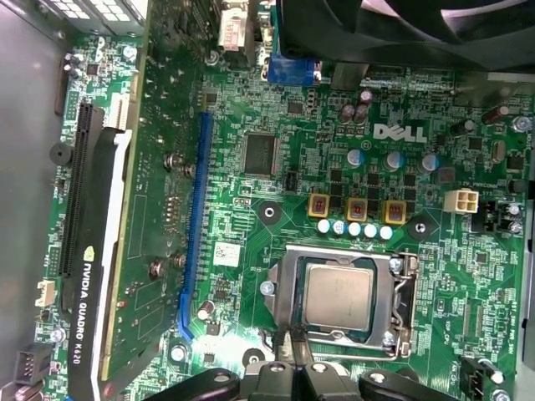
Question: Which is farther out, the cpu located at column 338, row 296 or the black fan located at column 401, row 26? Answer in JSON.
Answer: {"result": "cpu"}

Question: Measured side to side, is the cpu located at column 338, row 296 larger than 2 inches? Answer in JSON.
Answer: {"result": false}

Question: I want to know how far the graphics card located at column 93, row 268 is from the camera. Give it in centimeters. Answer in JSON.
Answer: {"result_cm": 10.2}

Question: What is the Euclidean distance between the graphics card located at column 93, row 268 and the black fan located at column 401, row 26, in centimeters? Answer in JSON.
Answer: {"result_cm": 12.7}

